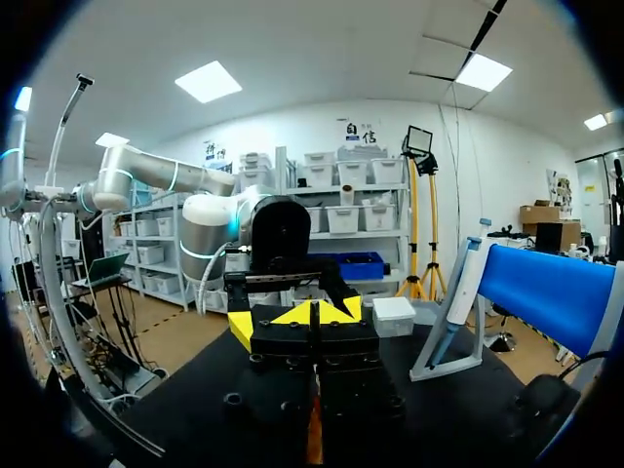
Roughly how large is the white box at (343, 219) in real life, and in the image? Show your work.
Actual span: about 25.7 cm
Opposite edges: (328, 219), (358, 219)
Apparent span = 358 - 328 = 30 px
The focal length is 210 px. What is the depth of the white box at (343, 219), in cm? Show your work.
Depth = focal length * actual span / apparent span = 210 * 25.7 / 30 = 179.9 cm
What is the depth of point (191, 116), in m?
2.212
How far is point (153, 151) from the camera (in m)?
2.774
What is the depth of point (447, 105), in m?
2.053
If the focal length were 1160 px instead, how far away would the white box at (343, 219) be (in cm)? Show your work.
Depth = focal length * actual span / apparent span = 1160 * 25.7 / 30 = 993.7 cm
